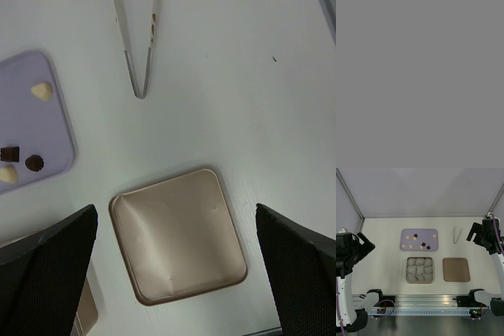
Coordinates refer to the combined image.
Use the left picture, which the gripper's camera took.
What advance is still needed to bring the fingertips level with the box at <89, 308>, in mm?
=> Estimated 33 millimeters.
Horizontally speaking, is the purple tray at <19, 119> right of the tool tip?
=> no
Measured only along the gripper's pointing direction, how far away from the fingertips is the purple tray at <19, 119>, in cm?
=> The purple tray at <19, 119> is 29.4 centimeters ahead.
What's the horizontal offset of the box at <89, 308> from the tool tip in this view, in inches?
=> I'd say 5.6 inches left.
